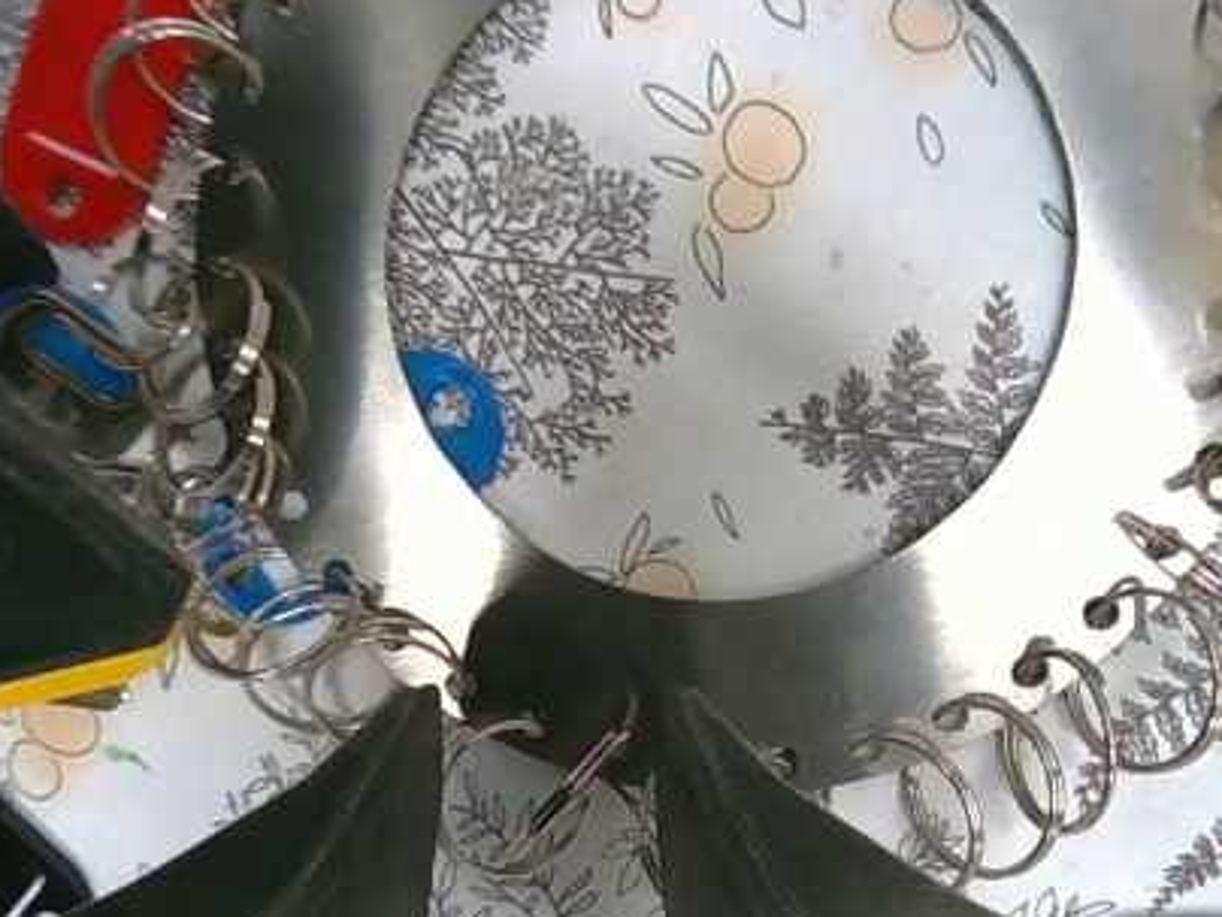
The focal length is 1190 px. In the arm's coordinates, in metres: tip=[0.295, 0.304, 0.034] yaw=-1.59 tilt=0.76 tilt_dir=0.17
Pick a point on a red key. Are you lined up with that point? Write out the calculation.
Red key: at (58, 183)
Spot straight below the gripper: (566, 684)
Error right in the image: about -0.071 m
Error up in the image: about 0.070 m
Image right, in the arm's axes = (cos(yaw), sin(yaw)) = (cos(-1.59), sin(-1.59)) = (-0.019, -1.000)
Image up, in the arm's axes = (-sin(yaw), cos(yaw)) = (1.000, -0.019)
Move = error right * image right + error up * image up = -0.071 * (-0.019, -1.000) + 0.070 * (1.000, -0.019) = (0.071, 0.070) m
Target = tip + move = (0.295, 0.304) + (0.071, 0.070) = (0.366, 0.374) m
Length of the move = sqrt(0.071^2 + 0.070^2) = 0.100 m
Lined up (within 0.02 m)? 0.100 >= 0.02, so no
